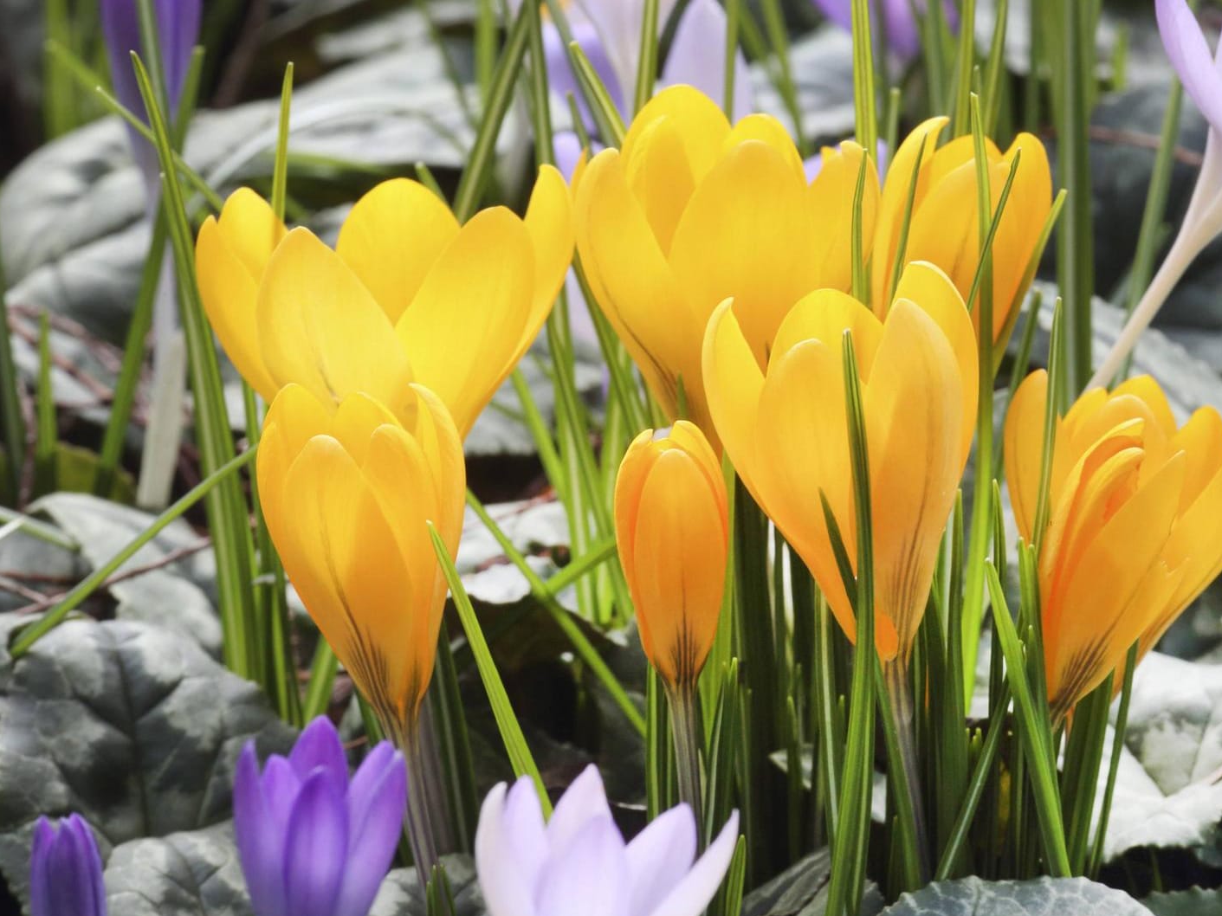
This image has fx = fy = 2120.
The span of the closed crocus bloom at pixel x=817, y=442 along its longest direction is 4.2 cm.
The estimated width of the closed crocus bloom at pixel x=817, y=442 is 2.8 cm.
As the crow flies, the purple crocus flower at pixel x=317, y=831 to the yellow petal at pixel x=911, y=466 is 7.6 cm.
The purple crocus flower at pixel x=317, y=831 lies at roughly 22.3 cm from the camera.
